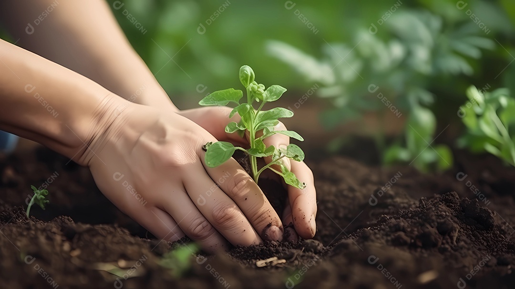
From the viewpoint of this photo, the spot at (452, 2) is 994 mm away.
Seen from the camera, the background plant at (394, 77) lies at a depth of 882 mm.
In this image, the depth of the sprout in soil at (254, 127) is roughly 587 mm.
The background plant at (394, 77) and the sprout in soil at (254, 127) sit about 357 mm from each other.
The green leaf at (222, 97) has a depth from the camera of 579 mm.
